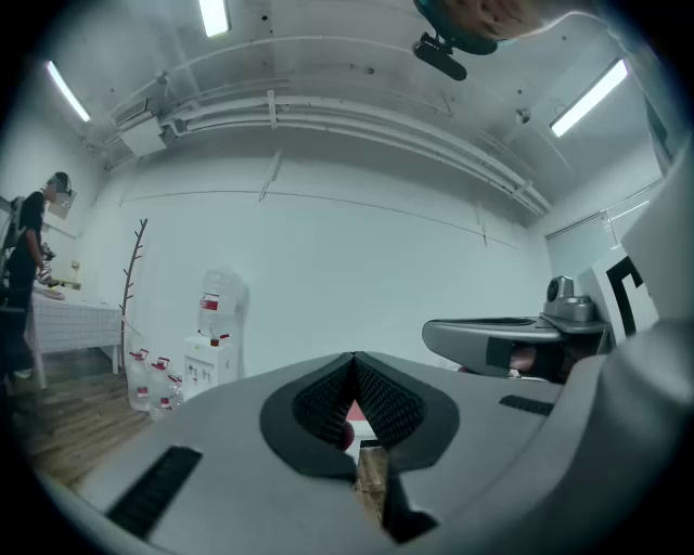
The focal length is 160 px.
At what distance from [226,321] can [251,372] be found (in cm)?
44.1

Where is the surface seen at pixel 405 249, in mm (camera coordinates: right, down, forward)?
(541, -243, 1512)

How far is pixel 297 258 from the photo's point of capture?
1.333 meters

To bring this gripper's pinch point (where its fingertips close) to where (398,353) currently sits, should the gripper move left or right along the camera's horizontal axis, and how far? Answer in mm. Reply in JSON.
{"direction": "right", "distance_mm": 406}

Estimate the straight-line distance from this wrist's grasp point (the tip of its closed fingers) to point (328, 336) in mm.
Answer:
1195

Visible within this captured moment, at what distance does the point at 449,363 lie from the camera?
4.013 feet

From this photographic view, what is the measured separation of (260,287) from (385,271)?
3.486 ft

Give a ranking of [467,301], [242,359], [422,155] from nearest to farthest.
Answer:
1. [242,359]
2. [467,301]
3. [422,155]

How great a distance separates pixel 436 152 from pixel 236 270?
2313mm

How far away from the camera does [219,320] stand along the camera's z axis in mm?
948

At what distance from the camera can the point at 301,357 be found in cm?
114.6

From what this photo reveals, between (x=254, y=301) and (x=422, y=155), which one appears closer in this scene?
(x=254, y=301)

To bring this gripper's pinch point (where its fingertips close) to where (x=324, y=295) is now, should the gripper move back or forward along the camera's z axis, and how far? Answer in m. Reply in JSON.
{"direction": "forward", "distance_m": 1.184}

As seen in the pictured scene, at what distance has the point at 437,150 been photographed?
1.350 meters

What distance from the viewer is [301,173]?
153.8 cm

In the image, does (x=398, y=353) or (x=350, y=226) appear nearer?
(x=398, y=353)

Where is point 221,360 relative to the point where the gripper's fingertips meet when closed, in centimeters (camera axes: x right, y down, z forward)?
(-84.3, 51.1, 73.8)

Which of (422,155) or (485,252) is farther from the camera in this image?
(422,155)

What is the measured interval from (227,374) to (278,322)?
54.0 centimetres

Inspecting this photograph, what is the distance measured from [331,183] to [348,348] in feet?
5.159

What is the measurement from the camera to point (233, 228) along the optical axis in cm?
130.1

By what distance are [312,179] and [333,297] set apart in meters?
1.229

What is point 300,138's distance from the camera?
5.490ft

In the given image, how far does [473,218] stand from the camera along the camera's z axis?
1.796m

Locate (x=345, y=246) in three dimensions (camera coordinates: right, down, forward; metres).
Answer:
(-0.028, -0.252, 1.427)

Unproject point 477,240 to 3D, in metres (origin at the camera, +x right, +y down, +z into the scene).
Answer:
(1.611, -0.438, 1.712)

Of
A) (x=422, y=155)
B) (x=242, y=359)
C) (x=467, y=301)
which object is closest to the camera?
(x=242, y=359)
